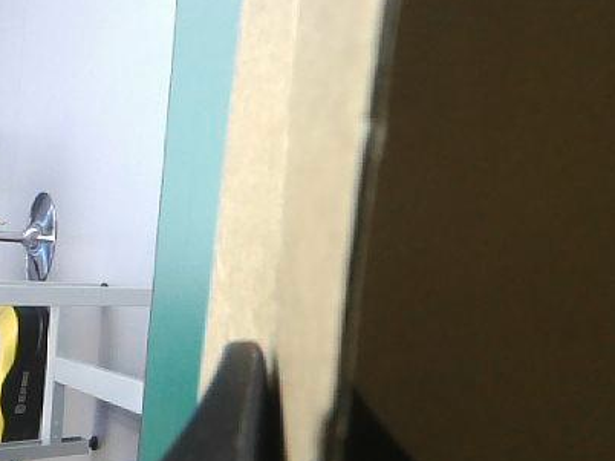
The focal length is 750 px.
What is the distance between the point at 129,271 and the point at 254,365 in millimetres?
2480

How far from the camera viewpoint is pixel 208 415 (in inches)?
3.67

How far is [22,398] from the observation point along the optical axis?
2.65m

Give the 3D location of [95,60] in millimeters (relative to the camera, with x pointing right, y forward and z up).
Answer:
(-798, 2799, 641)

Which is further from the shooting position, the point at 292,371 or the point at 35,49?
the point at 35,49

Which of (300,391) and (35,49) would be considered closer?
(300,391)

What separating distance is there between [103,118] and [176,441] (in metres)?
2.77

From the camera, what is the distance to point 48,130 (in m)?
3.13

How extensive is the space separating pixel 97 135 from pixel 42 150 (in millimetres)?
548

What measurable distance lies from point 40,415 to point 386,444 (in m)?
2.83

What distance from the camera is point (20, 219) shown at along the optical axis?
331.8cm

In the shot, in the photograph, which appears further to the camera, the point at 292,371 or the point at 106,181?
the point at 106,181

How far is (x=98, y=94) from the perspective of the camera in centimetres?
277.5

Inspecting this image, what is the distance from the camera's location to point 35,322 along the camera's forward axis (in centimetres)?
263.1

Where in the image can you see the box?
(303, 101)

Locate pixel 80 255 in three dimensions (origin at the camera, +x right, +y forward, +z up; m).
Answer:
(-0.853, 2.816, -0.092)

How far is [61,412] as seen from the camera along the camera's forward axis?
9.043 ft

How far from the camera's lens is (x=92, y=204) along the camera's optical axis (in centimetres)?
276.1
